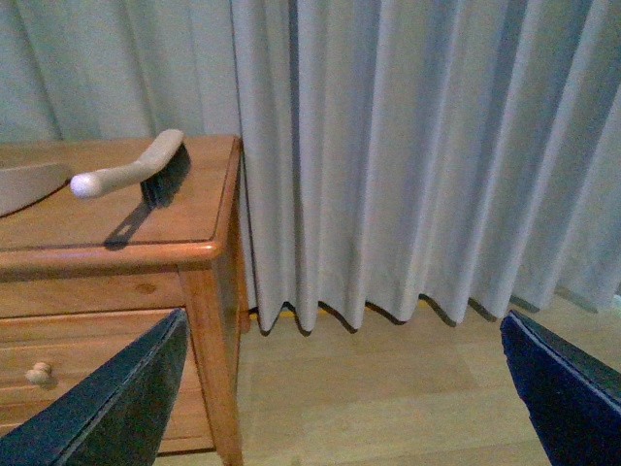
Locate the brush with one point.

131,173

